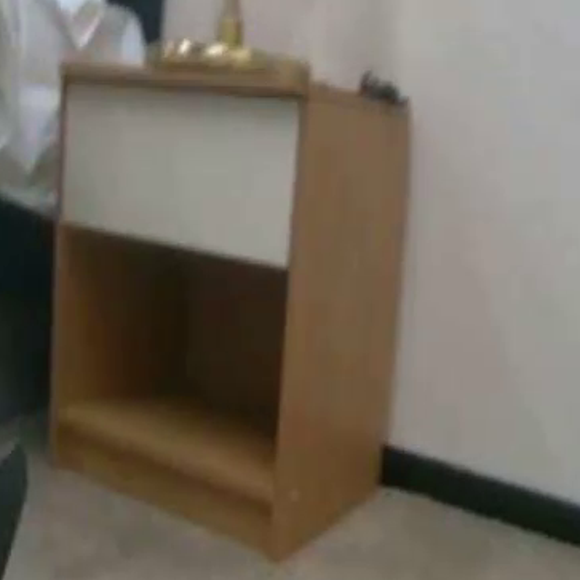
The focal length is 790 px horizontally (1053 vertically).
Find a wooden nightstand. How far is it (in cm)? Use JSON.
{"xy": [234, 202], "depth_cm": 94.5}
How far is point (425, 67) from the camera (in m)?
1.158
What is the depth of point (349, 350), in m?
1.070
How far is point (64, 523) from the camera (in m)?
1.004
